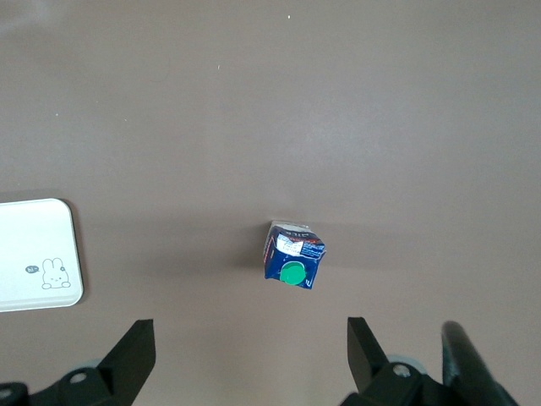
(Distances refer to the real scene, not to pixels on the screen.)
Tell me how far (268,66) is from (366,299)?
48.6cm

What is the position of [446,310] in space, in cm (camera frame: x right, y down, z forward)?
(34.5, 21.1, 64.3)

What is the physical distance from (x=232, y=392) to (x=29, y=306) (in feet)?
1.495

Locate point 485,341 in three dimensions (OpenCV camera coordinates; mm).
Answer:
(425, 273, 646)

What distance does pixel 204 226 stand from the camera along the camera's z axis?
643mm

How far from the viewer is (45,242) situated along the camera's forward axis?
25.62 inches

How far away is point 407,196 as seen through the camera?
2.042 feet

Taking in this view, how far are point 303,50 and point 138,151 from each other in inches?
14.46

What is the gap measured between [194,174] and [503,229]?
0.603 metres

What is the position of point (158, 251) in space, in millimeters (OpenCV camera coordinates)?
(-228, 94, 652)

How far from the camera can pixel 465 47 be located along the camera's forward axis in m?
0.590

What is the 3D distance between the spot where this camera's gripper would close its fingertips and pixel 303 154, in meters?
0.488

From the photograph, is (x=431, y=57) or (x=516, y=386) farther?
(x=516, y=386)

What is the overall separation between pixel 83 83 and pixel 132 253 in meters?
0.343

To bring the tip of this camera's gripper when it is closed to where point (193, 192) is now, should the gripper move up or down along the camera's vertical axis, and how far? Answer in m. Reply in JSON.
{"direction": "up", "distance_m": 0.083}

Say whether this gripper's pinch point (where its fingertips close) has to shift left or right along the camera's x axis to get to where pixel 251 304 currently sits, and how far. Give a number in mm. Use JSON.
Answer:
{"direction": "left", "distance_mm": 32}

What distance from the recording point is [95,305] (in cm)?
66.9

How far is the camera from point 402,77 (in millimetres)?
599

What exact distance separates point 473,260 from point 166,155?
0.629m

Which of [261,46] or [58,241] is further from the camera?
[58,241]

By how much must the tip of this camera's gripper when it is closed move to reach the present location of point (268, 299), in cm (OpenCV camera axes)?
(0.2, 13.1, 49.1)

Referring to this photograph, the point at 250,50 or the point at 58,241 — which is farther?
the point at 58,241

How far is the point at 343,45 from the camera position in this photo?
0.598m

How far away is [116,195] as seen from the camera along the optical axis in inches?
25.33

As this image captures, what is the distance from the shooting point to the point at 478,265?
2.069ft
